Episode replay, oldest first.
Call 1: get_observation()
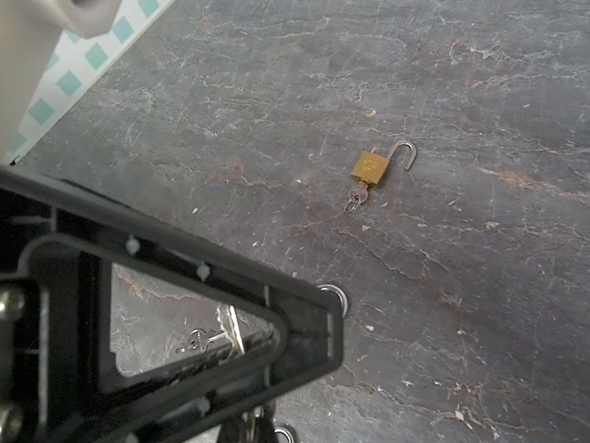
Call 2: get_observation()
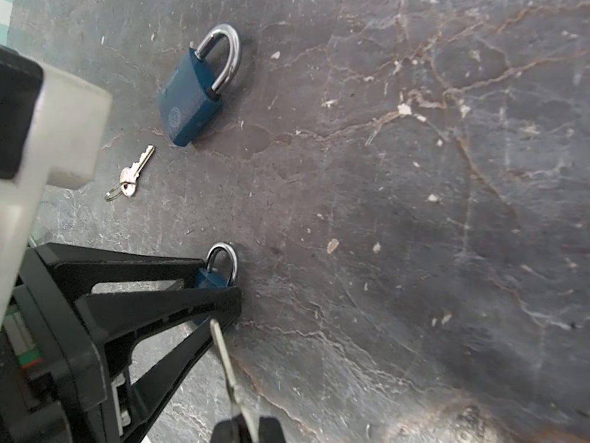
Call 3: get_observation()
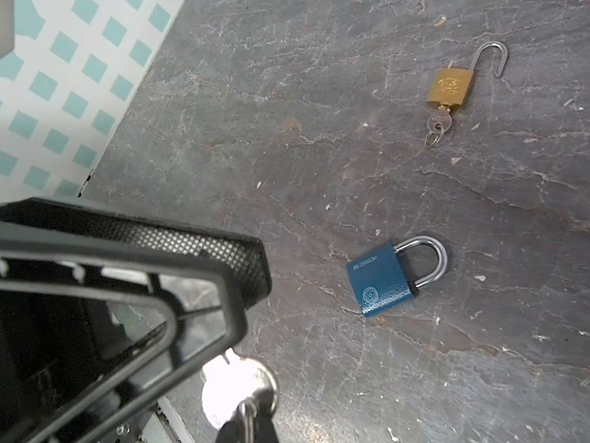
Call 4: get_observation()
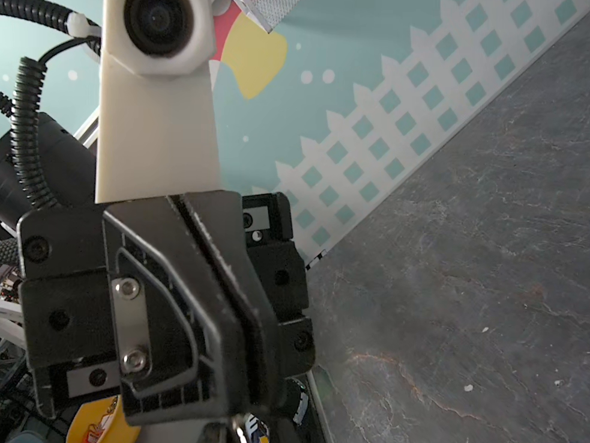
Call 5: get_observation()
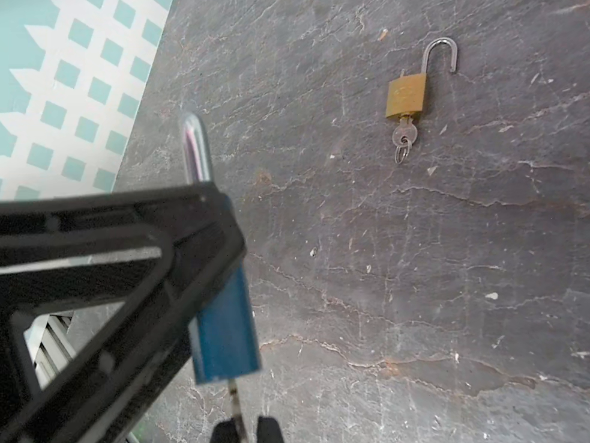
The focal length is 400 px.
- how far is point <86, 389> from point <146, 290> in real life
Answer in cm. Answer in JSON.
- {"answer_cm": 1.7}
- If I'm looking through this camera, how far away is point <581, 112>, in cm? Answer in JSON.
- {"answer_cm": 21.4}
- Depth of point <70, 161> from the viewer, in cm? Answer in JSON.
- {"answer_cm": 58.0}
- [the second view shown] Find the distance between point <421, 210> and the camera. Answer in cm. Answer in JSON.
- {"answer_cm": 14.5}
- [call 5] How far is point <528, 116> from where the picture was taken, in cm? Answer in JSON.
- {"answer_cm": 22.9}
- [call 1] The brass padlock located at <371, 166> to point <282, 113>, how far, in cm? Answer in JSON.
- {"answer_cm": 12.2}
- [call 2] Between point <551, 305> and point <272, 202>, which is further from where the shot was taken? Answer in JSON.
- {"answer": "point <272, 202>"}
